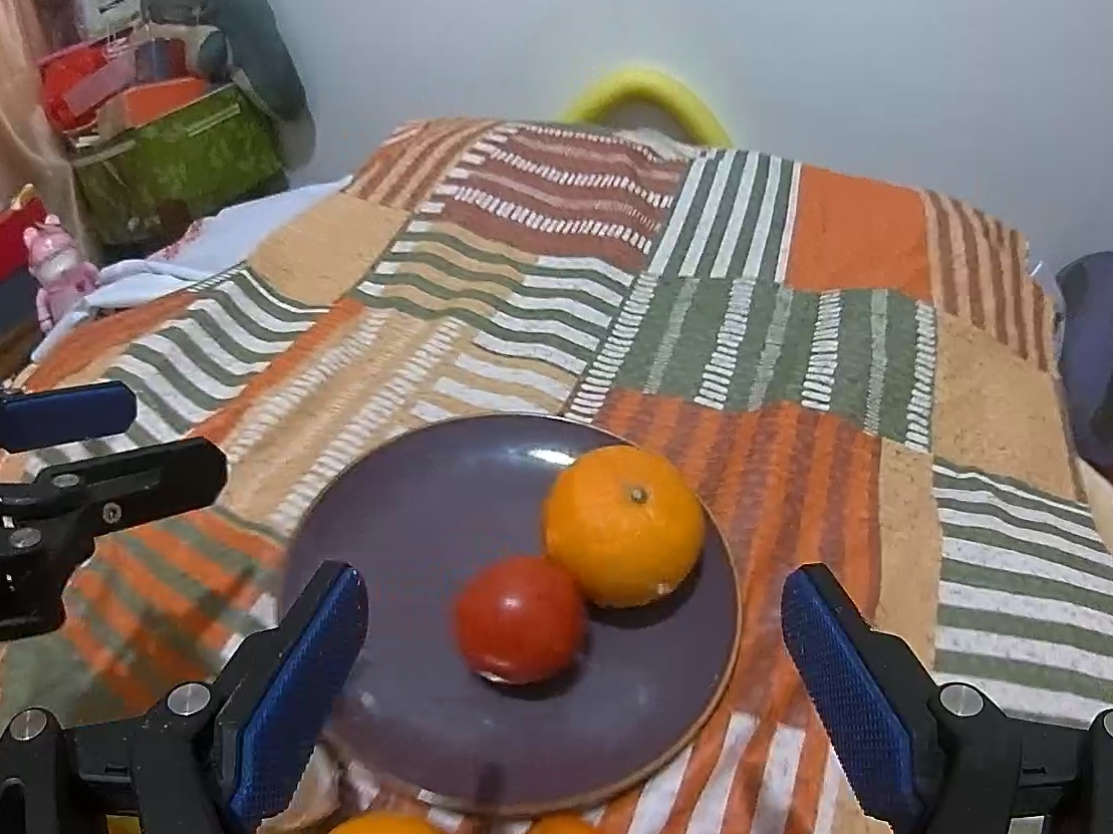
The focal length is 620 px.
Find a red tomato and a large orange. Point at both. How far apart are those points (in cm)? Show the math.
Red tomato: at (519, 612), depth ≈ 20.7 cm
Large orange: at (625, 522), depth ≈ 23.3 cm
Offset across the image ≈ 4.7 cm
Depth offset = 23.3 - 20.7 = 2.6 cm
Distance = sqrt(offset across the image^2 + depth offset^2) = sqrt(4.7^2 + 2.6^2) = 5.4 cm
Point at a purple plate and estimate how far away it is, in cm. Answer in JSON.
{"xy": [447, 500], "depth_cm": 28.8}
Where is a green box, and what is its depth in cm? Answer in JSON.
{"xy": [207, 155], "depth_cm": 123.4}
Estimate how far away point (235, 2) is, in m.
1.090
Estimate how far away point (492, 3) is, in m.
1.115
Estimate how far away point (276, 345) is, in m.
0.391
